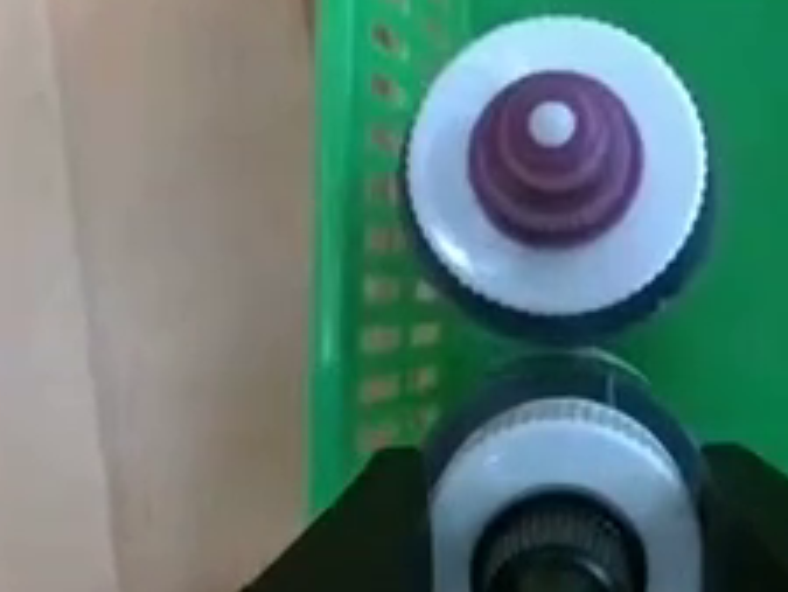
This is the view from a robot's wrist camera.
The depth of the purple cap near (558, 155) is 10.4 centimetres.
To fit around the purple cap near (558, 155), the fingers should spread 1.6 centimetres.
